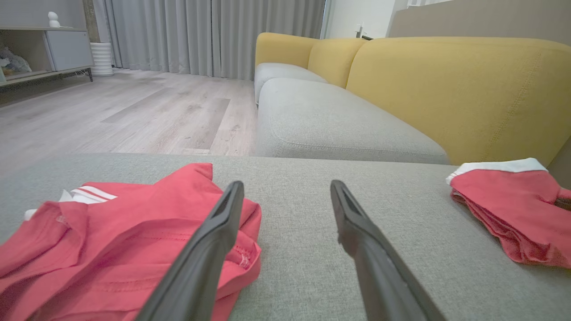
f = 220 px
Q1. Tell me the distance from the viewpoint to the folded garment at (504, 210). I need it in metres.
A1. 0.24

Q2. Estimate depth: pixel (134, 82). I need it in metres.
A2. 2.33

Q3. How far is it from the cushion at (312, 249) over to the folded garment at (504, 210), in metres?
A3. 0.23

